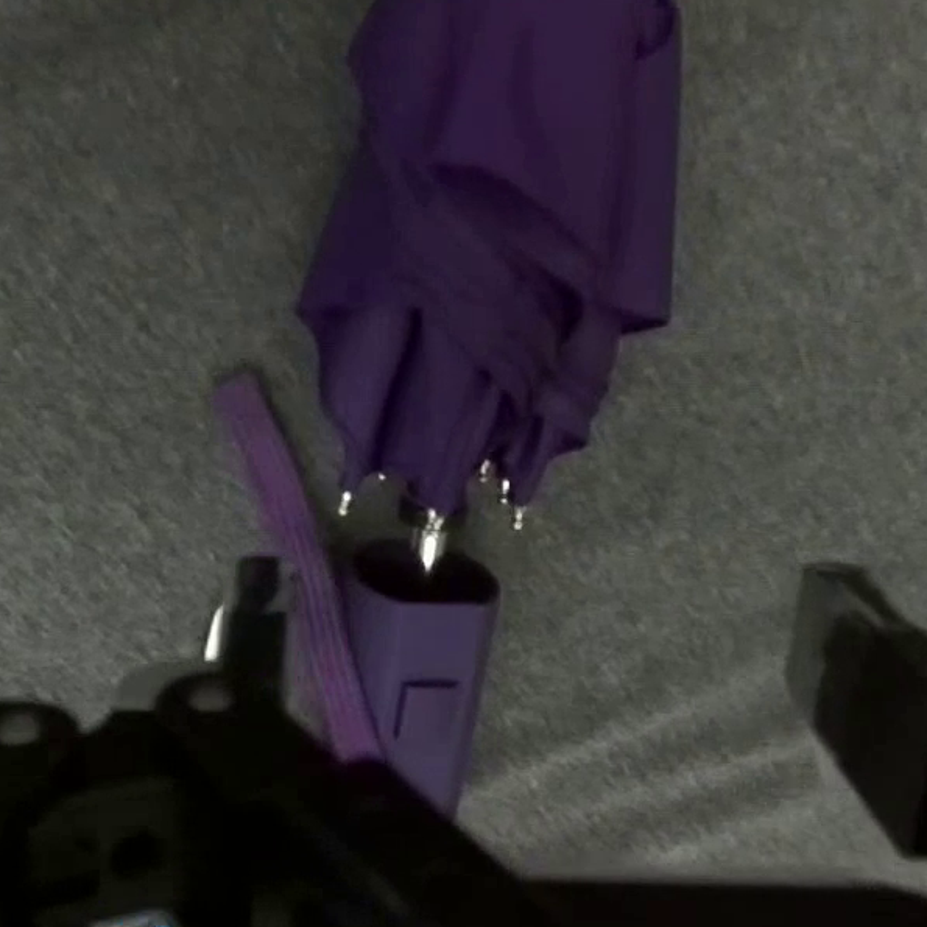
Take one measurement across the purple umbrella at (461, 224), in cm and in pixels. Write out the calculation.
True size ≈ 7.1 cm
Edges: (329, 220), (673, 231)
Apparent size = √((673 − 329)² + (231 − 220)²) = 344 px
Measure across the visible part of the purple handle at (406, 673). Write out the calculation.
True size ≈ 3.1 cm
Edges: (356, 664), (482, 687)
Apparent size = √((482 − 356)² + (687 − 664)²) = 128 px
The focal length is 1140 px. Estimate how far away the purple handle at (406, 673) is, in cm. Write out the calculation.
Depth = focal length × true size ÷ apparent size = 1140 × 3.1 ÷ 128 = 27.6 cm
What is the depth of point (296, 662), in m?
0.29
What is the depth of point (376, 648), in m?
0.27
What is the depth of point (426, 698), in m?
0.27
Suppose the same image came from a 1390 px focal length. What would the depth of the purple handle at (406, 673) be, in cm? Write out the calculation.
Depth = focal length × true size ÷ apparent size = 1390 × 3.1 ÷ 128 = 33.7 cm
